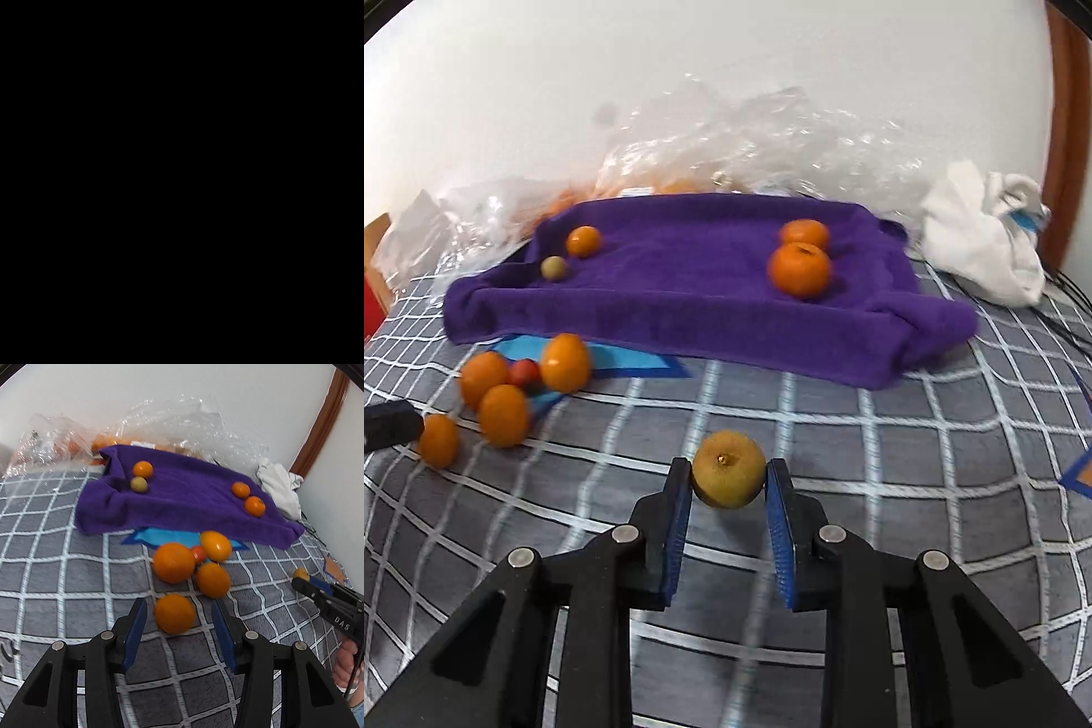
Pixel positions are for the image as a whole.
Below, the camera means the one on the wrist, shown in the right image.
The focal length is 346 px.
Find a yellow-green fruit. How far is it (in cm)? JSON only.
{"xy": [728, 469], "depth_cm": 10.8}
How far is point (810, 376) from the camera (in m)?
0.19
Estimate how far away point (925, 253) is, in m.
0.27
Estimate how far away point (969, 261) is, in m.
0.22
